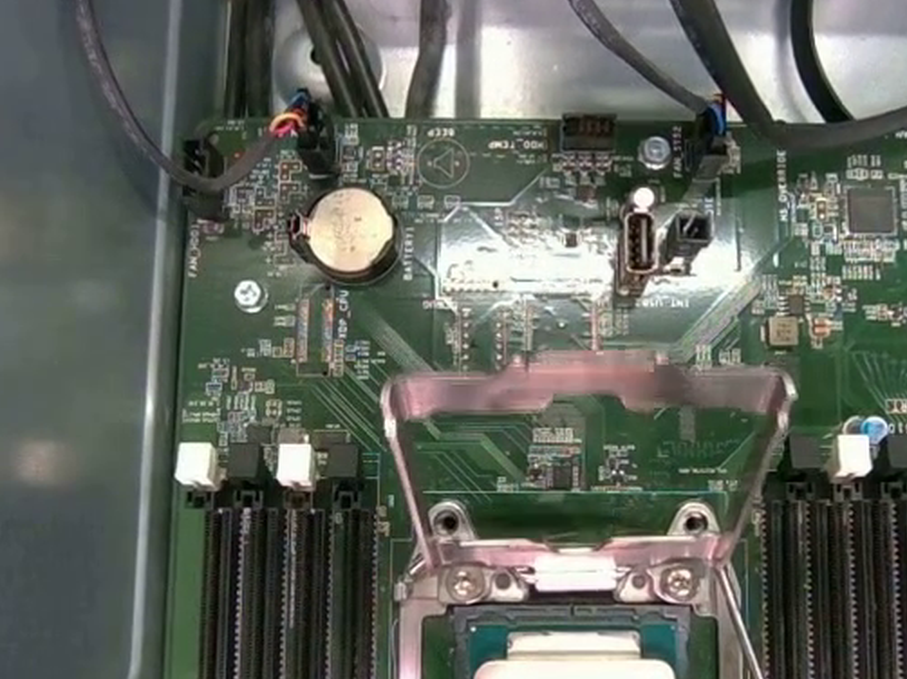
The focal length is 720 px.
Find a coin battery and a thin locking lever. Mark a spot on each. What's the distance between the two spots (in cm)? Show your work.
Coin battery: at (349, 233), depth ≈ 16.2 cm
Thin locking lever: at (756, 676), depth ≈ 15.7 cm
Difference across the image ≈ 13.4 cm
Depth difference = 16.2 - 15.7 = 0.5 cm
Straight-line distance = sqrt(difference across the image^2 + depth difference^2) = sqrt(13.4^2 + 0.5^2) = 13.4 cm
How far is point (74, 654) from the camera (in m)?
0.131
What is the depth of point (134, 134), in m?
0.138
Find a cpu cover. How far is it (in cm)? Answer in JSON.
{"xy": [584, 378], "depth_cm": 16.5}
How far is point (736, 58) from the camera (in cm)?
13.6
